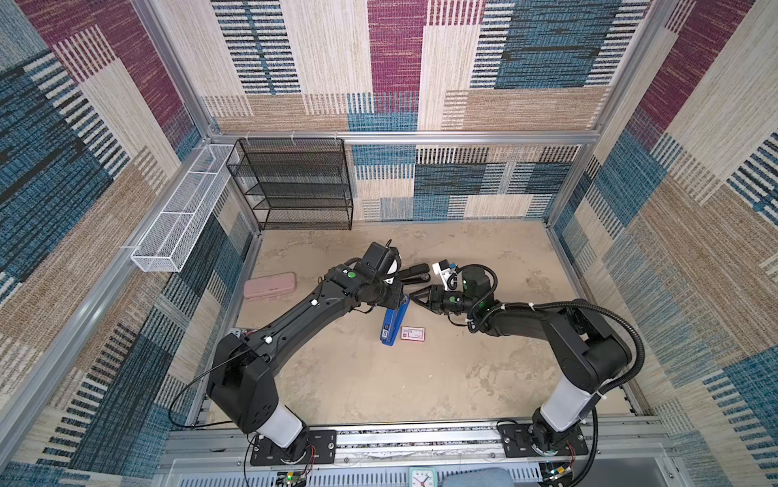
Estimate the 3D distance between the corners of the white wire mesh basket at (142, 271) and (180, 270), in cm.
7.5
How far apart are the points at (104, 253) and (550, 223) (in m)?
1.392
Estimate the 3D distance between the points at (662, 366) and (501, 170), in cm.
73.7
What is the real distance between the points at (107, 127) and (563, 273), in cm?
131.0
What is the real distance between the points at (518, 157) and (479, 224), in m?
0.291
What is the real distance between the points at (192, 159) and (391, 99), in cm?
59.1
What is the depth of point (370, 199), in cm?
120.1
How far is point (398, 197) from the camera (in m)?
1.201
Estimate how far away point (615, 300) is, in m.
0.939
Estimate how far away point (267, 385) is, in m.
0.436
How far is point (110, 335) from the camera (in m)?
0.615
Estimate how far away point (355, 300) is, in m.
0.587
